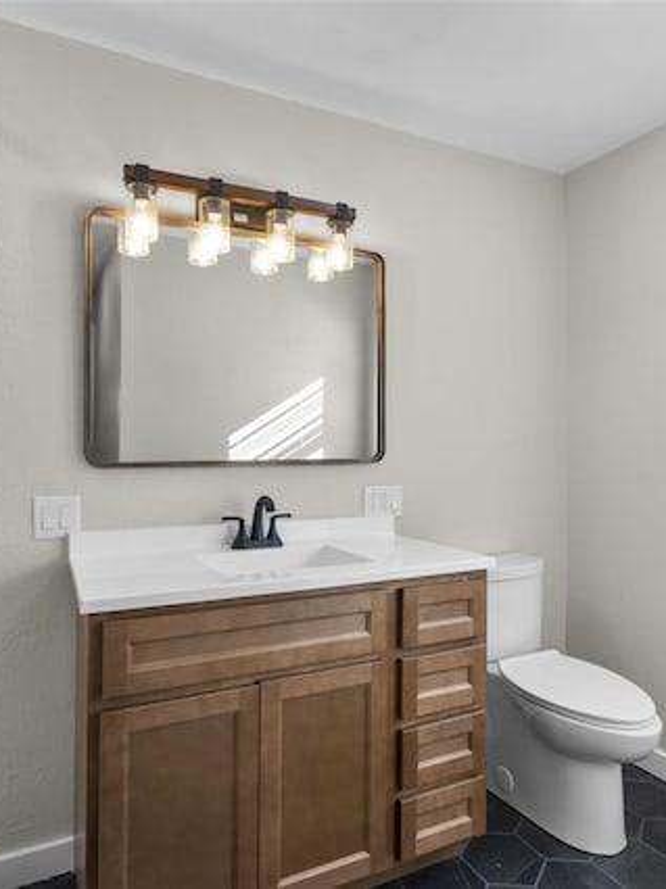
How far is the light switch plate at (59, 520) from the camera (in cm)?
189.1
